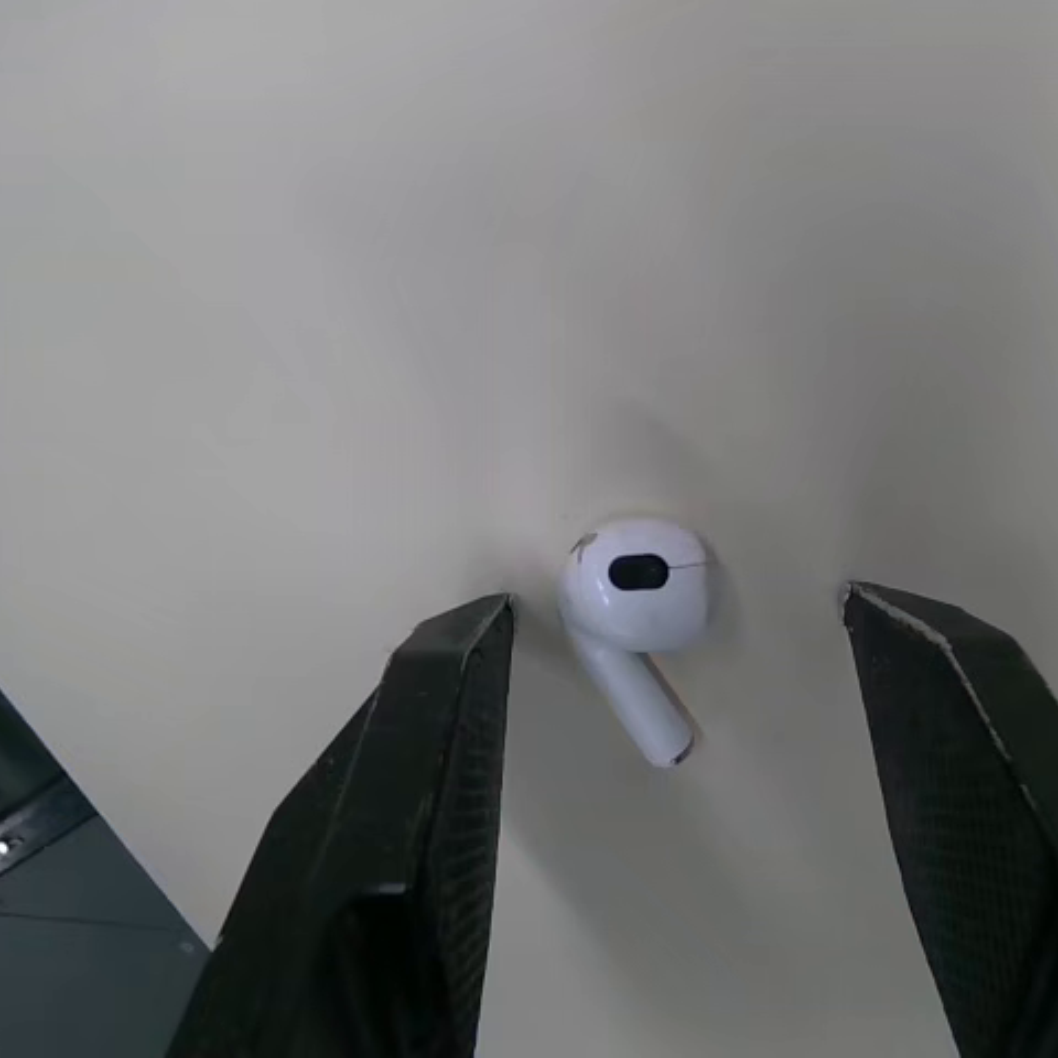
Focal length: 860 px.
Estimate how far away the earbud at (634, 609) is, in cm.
10.6
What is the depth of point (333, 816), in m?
0.064
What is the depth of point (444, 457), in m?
0.099
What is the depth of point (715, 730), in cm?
10.7
